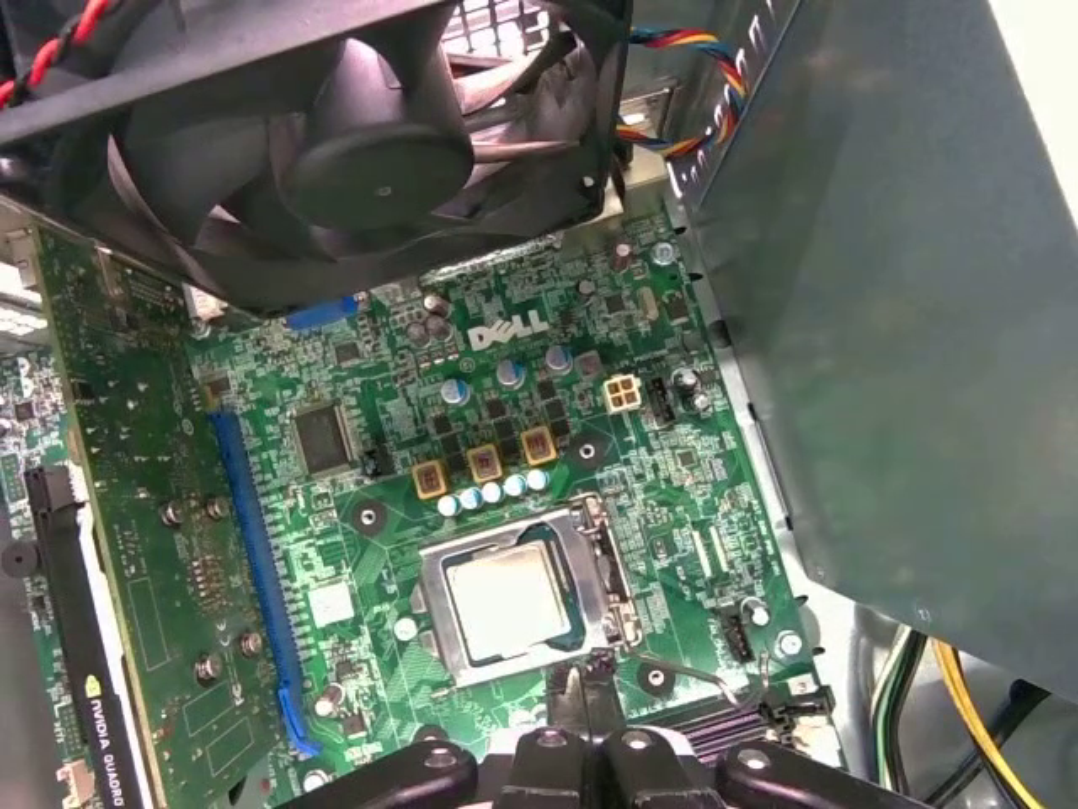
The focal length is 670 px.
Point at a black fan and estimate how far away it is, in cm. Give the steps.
Location: (364, 159)
Edge pixels: (91, 229), (622, 71)
Span in the image = sqrt((622 - 91)^2 + (229 - 71)^2) = 554 px
Real span: about 9.4 cm
Depth = focal length * real span / span in the image = 670 * 9.4 / 554 = 11.4 cm
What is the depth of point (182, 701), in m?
0.159
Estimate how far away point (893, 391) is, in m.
0.133
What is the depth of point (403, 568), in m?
0.219
